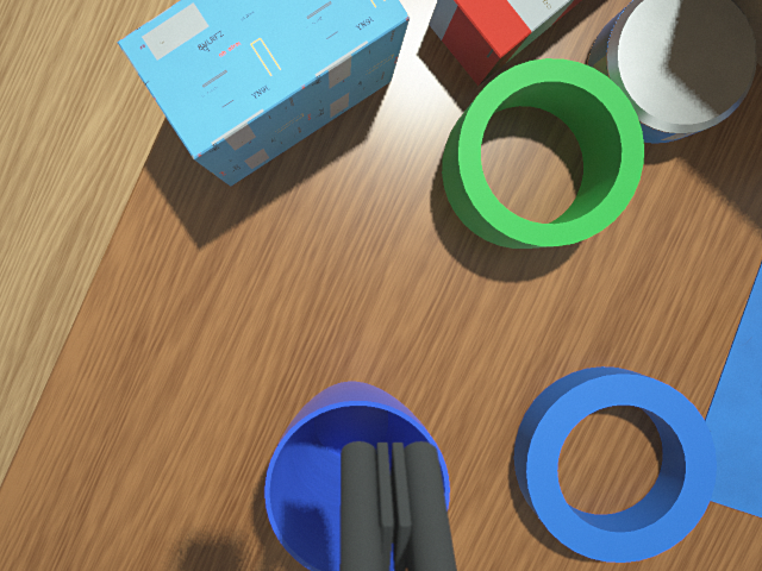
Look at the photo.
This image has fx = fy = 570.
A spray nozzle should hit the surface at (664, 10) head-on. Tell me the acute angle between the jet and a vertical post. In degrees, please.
0
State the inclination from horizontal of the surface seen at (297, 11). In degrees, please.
0
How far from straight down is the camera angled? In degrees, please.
5
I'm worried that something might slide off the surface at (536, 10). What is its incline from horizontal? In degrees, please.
0
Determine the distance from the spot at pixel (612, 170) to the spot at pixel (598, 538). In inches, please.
8.4
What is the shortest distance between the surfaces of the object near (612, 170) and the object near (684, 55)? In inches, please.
0.2
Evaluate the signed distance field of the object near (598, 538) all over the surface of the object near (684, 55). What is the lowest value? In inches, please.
5.5
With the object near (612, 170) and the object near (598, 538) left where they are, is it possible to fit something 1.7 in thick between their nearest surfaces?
Yes.
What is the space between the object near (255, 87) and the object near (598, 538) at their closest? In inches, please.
8.3
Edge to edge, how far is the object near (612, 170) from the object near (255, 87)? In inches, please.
1.8
